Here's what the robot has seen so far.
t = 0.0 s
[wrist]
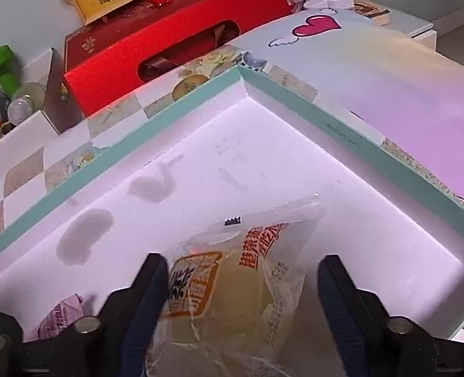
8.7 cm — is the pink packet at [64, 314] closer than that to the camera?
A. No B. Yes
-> A
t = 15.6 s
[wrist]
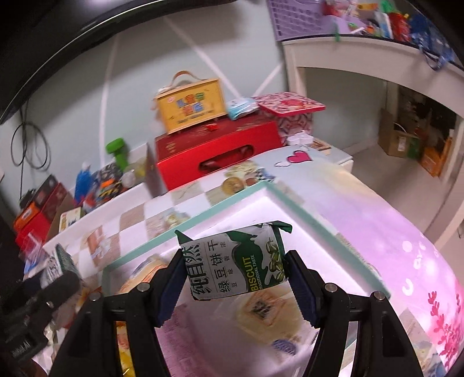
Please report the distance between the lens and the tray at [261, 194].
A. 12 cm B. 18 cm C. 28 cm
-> C
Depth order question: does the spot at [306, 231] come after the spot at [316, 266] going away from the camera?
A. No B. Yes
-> B
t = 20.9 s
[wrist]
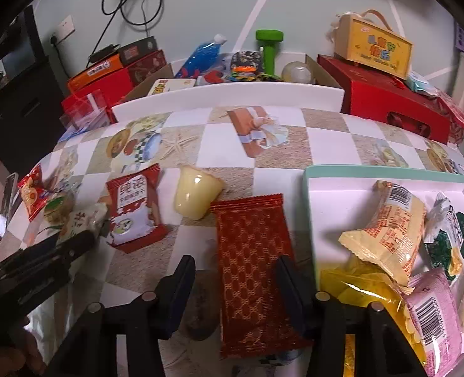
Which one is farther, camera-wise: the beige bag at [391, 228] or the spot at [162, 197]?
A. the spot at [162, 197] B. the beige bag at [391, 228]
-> A
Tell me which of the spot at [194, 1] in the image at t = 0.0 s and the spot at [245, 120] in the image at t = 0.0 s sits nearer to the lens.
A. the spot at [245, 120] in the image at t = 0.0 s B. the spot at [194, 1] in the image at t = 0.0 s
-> A
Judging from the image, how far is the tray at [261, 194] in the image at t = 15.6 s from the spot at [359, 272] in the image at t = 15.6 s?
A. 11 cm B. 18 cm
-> B
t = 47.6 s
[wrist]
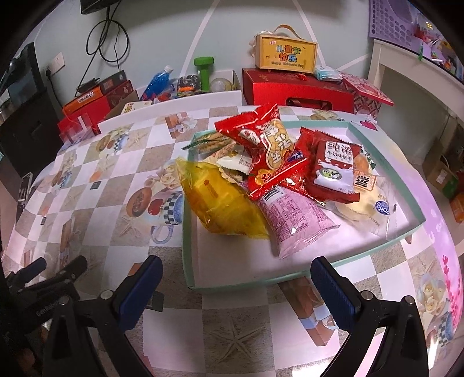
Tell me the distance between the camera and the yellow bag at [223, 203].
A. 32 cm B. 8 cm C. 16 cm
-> C
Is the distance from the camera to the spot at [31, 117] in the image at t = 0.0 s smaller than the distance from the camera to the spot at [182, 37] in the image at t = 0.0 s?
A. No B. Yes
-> B
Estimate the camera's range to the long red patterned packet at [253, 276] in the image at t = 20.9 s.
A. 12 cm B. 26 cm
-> A
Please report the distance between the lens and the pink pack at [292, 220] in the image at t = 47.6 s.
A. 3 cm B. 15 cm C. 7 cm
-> B
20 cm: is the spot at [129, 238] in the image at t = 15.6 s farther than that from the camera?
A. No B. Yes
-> B
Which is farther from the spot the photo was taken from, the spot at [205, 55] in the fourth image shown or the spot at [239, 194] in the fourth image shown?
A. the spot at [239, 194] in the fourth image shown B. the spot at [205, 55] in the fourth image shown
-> B
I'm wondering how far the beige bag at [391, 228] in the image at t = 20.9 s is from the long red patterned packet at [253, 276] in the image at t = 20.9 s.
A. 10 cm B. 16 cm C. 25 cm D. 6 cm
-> A
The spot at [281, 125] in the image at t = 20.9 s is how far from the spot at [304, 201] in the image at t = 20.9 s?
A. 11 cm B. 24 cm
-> A
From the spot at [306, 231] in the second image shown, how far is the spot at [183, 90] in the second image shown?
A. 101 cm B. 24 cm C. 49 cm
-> C
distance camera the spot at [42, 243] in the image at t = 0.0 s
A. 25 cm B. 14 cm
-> A
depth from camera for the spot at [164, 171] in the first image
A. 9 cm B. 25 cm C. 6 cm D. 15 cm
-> B
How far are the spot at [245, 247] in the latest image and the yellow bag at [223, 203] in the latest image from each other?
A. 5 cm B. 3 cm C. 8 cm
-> A
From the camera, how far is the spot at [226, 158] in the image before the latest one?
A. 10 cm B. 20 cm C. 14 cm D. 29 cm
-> B
